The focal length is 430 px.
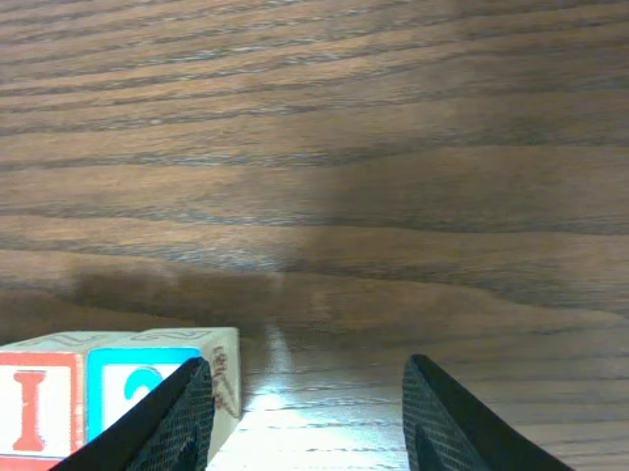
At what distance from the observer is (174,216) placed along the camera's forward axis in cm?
13.3

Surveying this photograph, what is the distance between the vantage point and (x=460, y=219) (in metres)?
0.122

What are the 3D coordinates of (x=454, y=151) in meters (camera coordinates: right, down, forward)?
(0.040, -0.024, 0.123)

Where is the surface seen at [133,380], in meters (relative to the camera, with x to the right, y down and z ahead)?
(-0.043, 0.034, 0.099)

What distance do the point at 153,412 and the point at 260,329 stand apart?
0.058 m

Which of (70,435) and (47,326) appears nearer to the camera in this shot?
(70,435)

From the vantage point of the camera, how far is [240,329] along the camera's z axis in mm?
128

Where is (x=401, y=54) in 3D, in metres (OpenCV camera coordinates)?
(0.026, -0.054, 0.127)

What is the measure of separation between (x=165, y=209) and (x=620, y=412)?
0.140 metres

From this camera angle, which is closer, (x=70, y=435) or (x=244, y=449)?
(x=70, y=435)

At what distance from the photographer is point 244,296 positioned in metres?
0.128

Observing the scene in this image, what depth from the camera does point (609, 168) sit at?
0.117 m

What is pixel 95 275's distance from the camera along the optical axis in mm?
135

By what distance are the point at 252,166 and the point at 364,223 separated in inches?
1.51

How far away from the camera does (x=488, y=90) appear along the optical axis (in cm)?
12.3

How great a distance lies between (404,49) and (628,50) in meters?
0.061

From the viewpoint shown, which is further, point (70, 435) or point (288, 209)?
point (288, 209)

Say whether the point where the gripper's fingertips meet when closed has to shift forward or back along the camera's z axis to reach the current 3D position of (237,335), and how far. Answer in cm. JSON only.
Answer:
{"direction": "forward", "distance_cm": 3.3}

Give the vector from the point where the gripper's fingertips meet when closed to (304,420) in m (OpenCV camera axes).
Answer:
(0.000, 0.020, 0.029)

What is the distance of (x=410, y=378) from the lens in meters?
0.089

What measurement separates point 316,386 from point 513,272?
6.4cm

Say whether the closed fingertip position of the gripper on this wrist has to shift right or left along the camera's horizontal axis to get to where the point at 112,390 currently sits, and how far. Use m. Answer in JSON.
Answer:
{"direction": "left", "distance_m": 0.045}

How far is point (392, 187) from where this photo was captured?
125 millimetres

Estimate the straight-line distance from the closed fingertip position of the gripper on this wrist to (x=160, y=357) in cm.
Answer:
3.4
